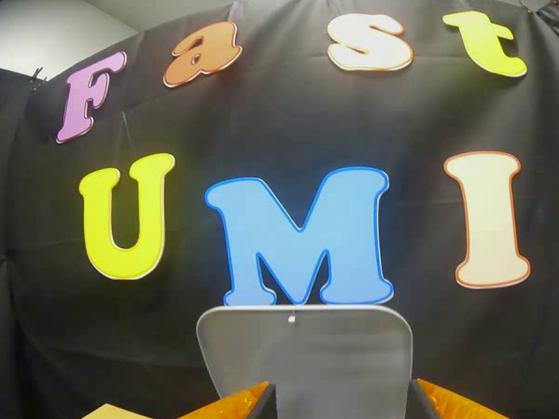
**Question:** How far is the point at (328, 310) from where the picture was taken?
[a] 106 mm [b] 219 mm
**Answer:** b

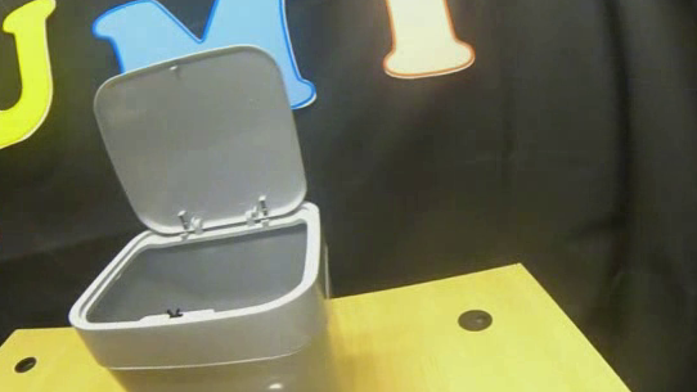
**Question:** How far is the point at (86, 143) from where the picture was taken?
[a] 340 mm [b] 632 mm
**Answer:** b

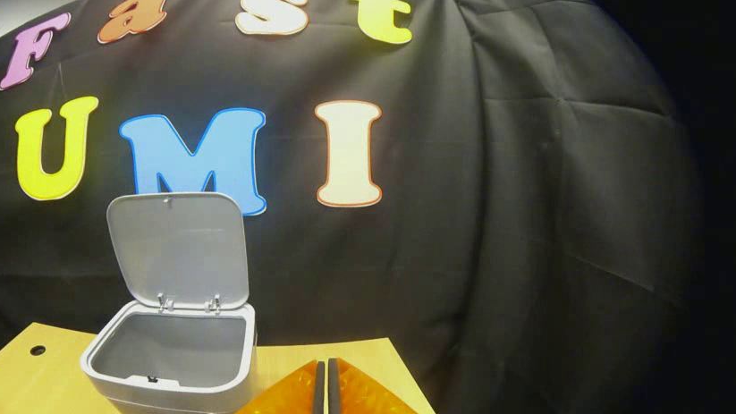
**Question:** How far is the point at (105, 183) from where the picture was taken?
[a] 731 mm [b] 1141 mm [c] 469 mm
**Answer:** c

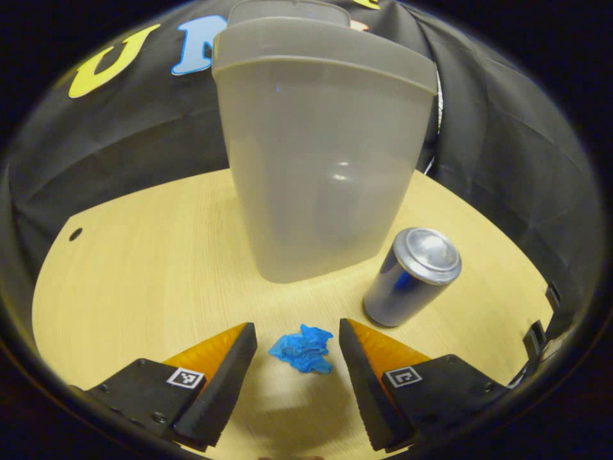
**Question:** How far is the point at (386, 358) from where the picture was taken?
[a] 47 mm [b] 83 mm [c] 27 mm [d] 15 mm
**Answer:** b

